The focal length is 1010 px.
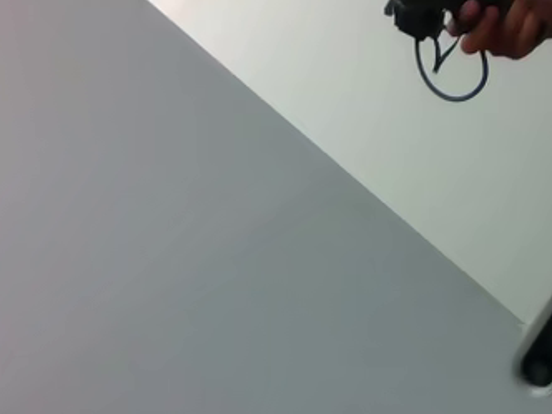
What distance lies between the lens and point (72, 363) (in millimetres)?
873

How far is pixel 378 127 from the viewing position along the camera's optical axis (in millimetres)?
2412

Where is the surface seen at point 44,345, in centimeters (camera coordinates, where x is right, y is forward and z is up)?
(-19.9, 88.1, -11.9)

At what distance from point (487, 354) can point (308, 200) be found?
212 millimetres

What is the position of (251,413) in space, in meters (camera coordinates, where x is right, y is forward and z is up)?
(-0.020, 0.850, -0.174)

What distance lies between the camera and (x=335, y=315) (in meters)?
0.877

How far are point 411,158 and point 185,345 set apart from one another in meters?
1.541

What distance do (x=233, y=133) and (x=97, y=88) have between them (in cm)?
13.6

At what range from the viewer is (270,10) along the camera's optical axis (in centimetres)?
267.5

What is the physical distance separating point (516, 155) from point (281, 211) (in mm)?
1393

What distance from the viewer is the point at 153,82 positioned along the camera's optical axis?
3.183ft

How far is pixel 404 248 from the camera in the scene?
0.901 metres

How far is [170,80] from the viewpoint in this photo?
97.1 cm

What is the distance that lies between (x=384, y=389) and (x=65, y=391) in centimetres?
27.0

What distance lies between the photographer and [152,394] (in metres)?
0.860

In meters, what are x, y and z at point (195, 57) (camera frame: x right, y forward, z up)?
(-0.076, 0.979, 0.143)

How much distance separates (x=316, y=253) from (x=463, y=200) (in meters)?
1.411

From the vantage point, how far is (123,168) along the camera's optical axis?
3.073 feet

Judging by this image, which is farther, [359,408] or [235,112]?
[235,112]
